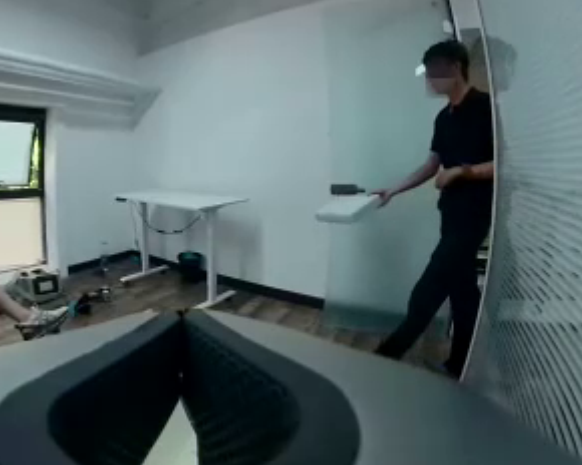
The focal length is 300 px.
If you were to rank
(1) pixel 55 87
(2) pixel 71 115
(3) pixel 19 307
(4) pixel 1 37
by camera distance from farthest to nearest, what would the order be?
(2) pixel 71 115, (1) pixel 55 87, (4) pixel 1 37, (3) pixel 19 307

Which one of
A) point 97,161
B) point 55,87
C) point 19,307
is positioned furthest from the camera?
point 97,161

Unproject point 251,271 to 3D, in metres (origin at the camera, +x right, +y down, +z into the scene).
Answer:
(-0.335, 0.351, 2.751)

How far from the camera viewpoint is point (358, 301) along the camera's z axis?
231.7 centimetres

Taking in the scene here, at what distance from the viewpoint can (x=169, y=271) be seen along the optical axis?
305.6 cm

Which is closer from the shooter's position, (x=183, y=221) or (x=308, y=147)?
(x=308, y=147)

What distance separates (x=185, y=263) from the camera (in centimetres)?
284.5

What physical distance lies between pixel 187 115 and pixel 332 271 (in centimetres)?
194.6

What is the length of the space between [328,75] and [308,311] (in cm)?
179.2

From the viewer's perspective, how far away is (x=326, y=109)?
7.328ft

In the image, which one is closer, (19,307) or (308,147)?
(19,307)

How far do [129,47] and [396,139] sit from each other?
2.90 metres

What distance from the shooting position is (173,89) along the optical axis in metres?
2.70

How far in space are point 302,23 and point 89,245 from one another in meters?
3.02

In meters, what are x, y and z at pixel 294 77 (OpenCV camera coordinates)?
(0.079, -1.216, 2.265)

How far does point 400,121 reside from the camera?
6.507ft

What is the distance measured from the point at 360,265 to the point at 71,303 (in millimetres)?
2173

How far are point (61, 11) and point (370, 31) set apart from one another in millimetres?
2743

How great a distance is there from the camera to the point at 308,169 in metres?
2.39

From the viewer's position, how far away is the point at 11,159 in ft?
6.63

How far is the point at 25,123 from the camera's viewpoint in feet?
6.73

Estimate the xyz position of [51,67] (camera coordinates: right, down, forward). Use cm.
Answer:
(-179.1, -124.6, 160.3)

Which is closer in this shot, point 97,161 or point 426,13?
point 426,13
